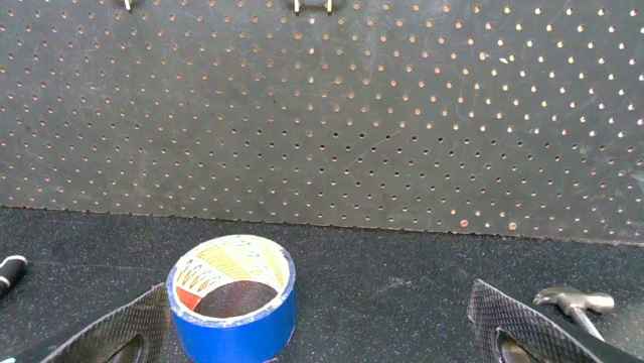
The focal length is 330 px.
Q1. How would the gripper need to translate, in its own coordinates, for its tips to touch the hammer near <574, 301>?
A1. right: 20.5 centimeters, down: 13.7 centimeters, forward: 12.1 centimeters

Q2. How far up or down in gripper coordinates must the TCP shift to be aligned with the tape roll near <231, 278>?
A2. down: 13.9 centimeters

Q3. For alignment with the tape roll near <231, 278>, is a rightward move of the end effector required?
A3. no

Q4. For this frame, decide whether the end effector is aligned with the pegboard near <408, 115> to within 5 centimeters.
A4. no

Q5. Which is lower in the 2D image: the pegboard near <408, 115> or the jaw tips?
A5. the jaw tips

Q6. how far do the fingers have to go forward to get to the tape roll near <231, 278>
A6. 14.4 centimeters

